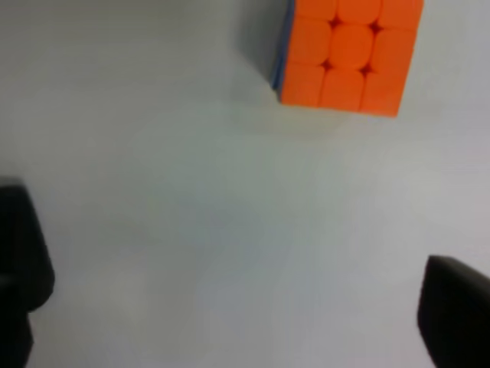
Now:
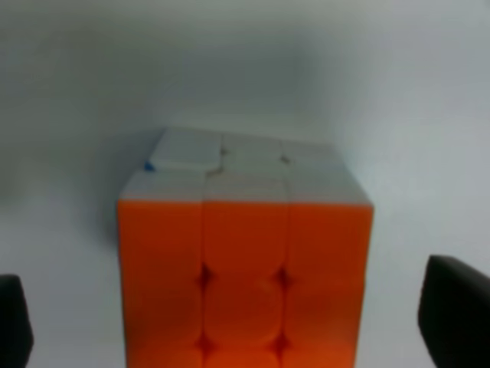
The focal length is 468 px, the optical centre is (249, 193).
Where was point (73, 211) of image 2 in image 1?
[226, 23]
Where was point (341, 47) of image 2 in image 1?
out of view
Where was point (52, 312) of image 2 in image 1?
[197, 96]
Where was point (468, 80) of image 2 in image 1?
out of view
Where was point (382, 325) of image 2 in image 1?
[408, 134]
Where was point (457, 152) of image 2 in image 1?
[468, 11]
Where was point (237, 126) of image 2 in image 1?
out of view
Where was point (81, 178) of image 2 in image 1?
[236, 0]
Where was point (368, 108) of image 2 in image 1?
out of view
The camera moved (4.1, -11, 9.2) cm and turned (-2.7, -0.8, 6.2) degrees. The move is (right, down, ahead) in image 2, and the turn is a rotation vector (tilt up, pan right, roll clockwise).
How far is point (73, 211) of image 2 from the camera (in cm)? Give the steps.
Same point in image 1: (226, 23)
Lens distortion: small
With the camera's turn undone = (226, 23) rotated by (2.7, 0.8, -6.2) degrees = (212, 1)
Disparity in y = 1 - 211 = -210 px
Pixels from centre = 1 - 193 = -192 px
Depth = (focal length × move down - pixels from centre × move ahead) / disparity = (468 × (-11) - (-192) × 9.2) / (-210) = (-5148 - (-1766.4)) / (-210) = -3381.6 / (-210) = 16.1 cm
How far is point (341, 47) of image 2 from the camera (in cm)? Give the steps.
Same point in image 1: out of view, so can't triangulate
Depth by eye ≈ 14.7 cm
